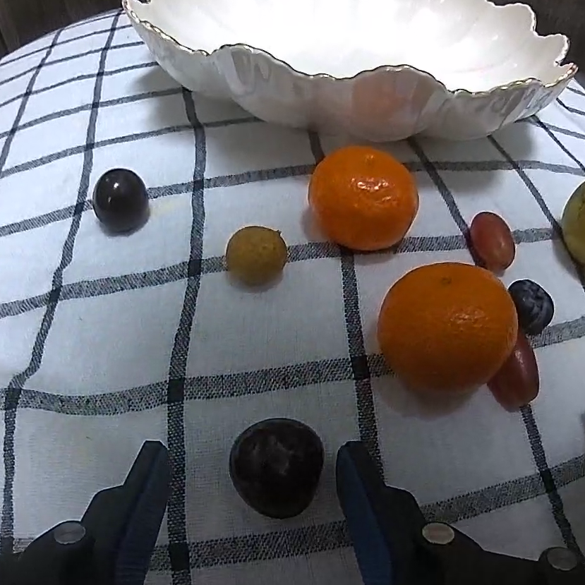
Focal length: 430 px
dist the orange fruit at (361,193) to the dark purple round fruit at (279,454): 4 inches.
sensor-to-cloth at (16,346) distance: 6 inches.
the dark purple round fruit at (279,454) real width: 1 inch.
